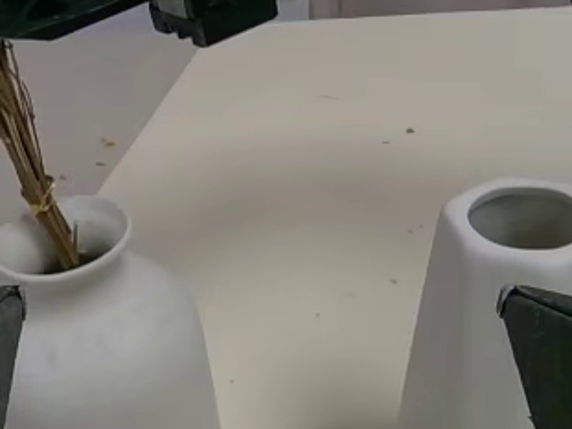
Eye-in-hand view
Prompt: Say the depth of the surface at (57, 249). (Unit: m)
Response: 0.217

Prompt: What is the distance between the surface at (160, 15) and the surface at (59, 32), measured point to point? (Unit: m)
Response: 0.052

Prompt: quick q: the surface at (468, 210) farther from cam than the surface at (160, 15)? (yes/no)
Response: No.

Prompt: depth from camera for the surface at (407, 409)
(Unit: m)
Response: 0.223

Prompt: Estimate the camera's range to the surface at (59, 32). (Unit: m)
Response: 0.185

